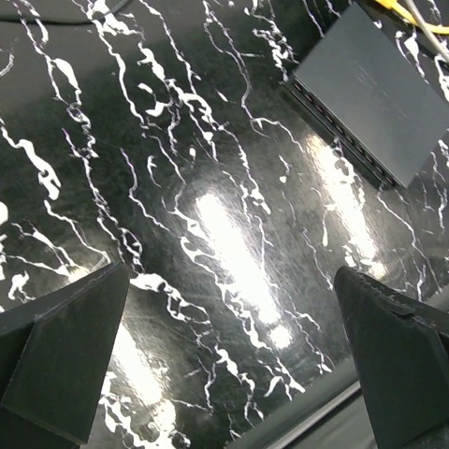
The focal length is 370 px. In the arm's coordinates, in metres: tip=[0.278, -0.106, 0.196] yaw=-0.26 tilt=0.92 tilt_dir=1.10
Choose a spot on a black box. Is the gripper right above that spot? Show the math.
Black box: pixel (356, 83)
Where the gripper would land: (177, 253)
Gap right in the image ≈ 0.162 m
Gap up in the image ≈ 0.163 m
Image right, in the arm's axes = (cos(yaw), sin(yaw)) = (cos(-0.26), sin(-0.26)) = (0.966, -0.257)
Image up, in the arm's axes = (-sin(yaw), cos(yaw)) = (0.257, 0.966)
Move = gap right × image right + gap up × image up = 0.162 × (0.966, -0.257) + 0.163 × (0.257, 0.966) = (0.198, 0.116) m
Goal = tip + move = (0.278, -0.106) + (0.198, 0.116) = (0.476, 0.010) m
Length of the move = √(0.198² + 0.116²) = 0.229 m
Lined up (within 0.02 m)? 0.229 ≥ 0.02, so no
